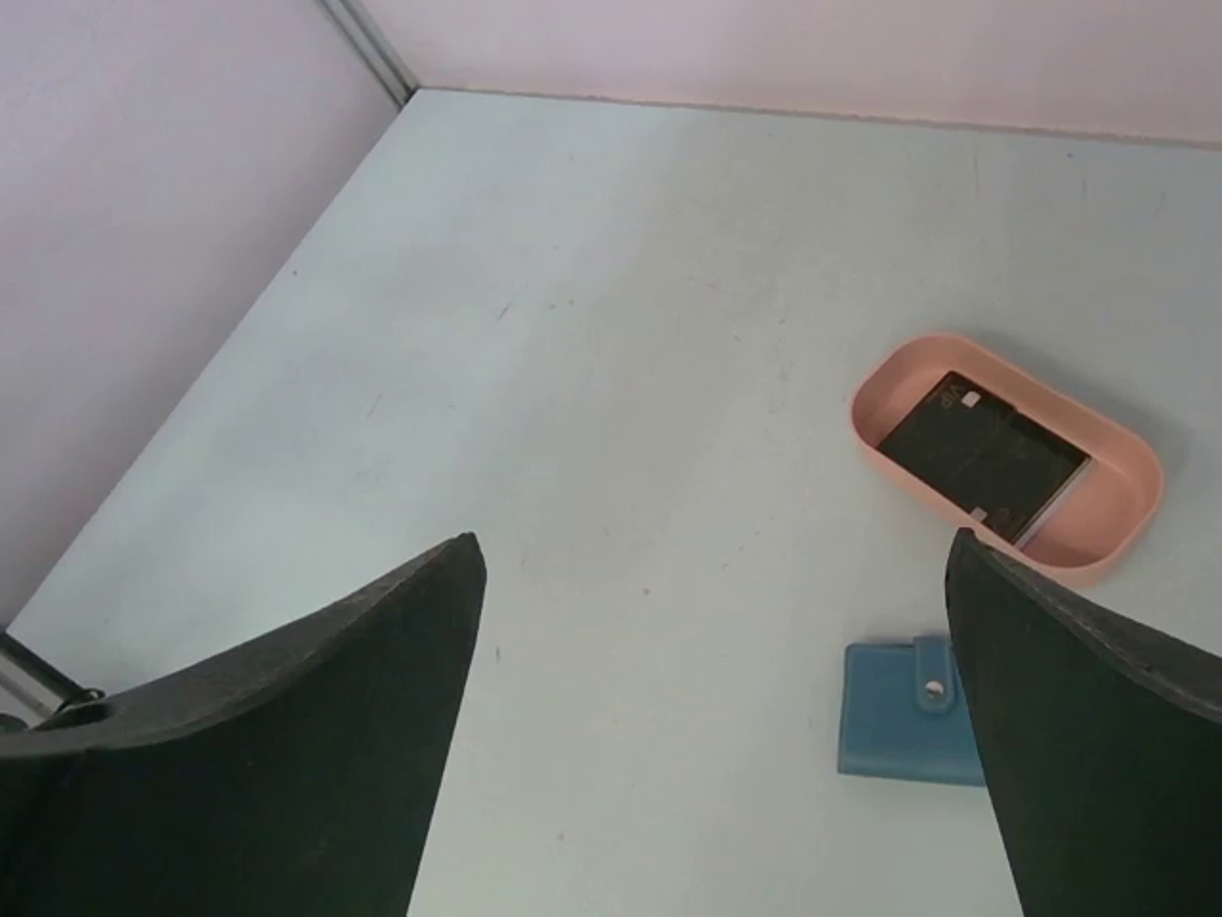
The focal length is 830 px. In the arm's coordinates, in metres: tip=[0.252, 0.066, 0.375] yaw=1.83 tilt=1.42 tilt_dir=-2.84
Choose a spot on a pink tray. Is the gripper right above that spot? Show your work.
Pink tray: pixel (1098, 516)
Where the gripper would land: (911, 808)
Offset right in the image ≈ 0.131 m
Offset up in the image ≈ 0.157 m
Image right, in the arm's axes = (cos(yaw), sin(yaw)) = (cos(1.83), sin(1.83)) = (-0.256, 0.967)
Image up, in the arm's axes = (-sin(yaw), cos(yaw)) = (-0.967, -0.256)
Move = offset right × image right + offset up × image up = 0.131 × (-0.256, 0.967) + 0.157 × (-0.967, -0.256) = (-0.185, 0.086) m
Target = tip + move = (0.252, 0.066) + (-0.185, 0.086) = (0.067, 0.152) m
Length of the move = √((-0.185)² + 0.086²) = 0.204 m
Lined up (within 0.02 m)? 0.204 ≥ 0.02, so no
